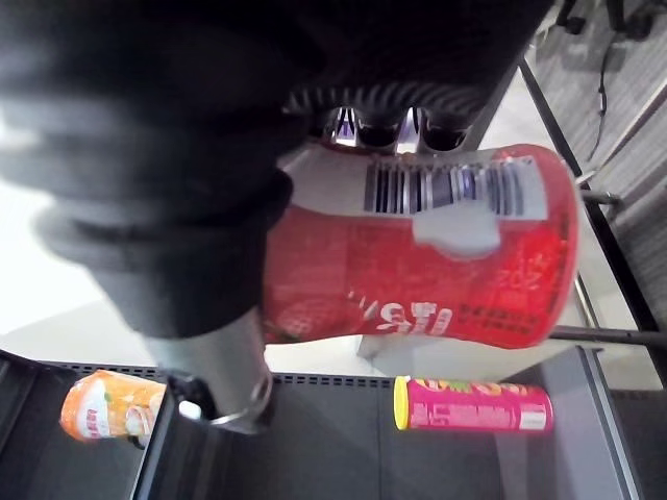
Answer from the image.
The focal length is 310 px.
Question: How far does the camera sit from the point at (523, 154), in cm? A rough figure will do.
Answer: It's about 8 centimeters away.

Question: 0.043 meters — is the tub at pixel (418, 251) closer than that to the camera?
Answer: No.

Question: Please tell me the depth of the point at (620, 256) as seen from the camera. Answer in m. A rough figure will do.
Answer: About 0.80 meters.

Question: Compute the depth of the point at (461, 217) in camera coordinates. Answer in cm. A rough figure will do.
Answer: Depth: 8 centimeters.

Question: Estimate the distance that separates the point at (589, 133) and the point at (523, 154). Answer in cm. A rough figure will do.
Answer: It's about 116 centimeters.

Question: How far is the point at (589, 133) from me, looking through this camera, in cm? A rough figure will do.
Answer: The point at (589, 133) sits about 92 centimeters away.

